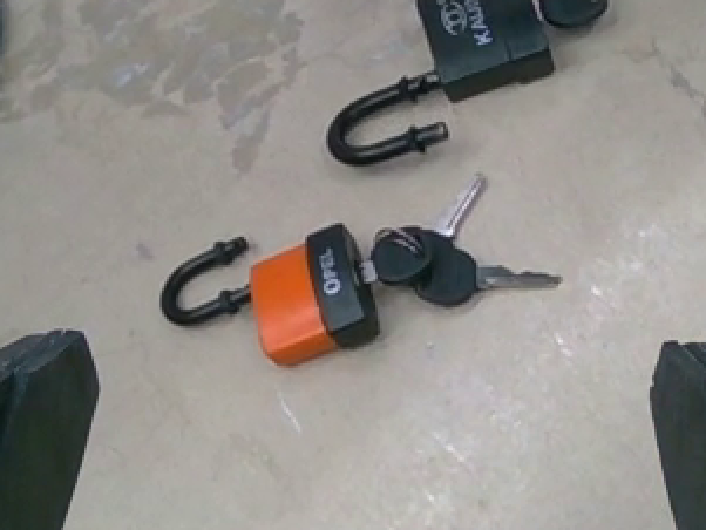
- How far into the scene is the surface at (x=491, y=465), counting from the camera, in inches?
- Around 13.7 inches
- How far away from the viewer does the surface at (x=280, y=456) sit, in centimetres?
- Around 37.3 centimetres
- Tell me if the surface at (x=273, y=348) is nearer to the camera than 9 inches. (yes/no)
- No
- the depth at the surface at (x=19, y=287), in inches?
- Around 17.7 inches
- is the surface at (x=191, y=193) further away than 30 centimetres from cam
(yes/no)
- Yes
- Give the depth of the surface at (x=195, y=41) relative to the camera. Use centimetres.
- Around 49.6 centimetres
